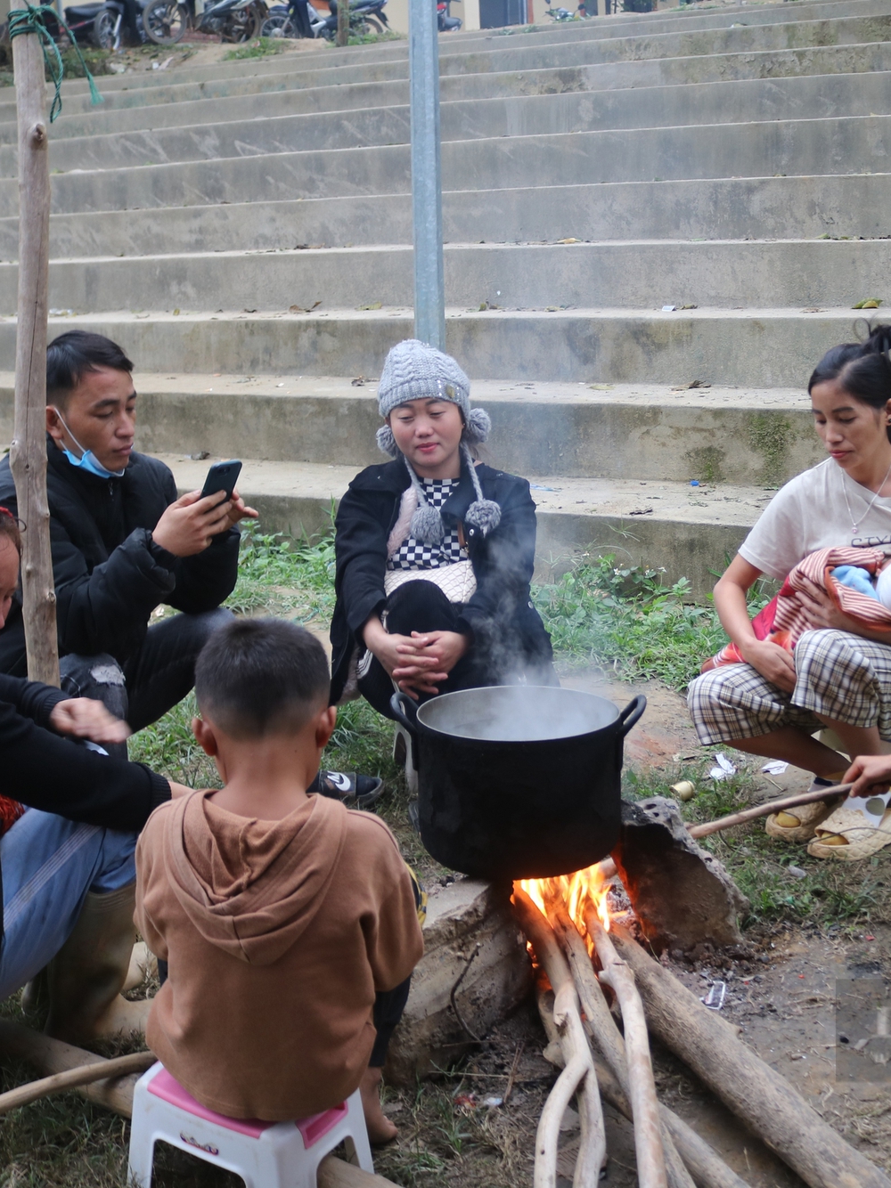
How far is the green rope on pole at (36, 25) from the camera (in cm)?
279.3
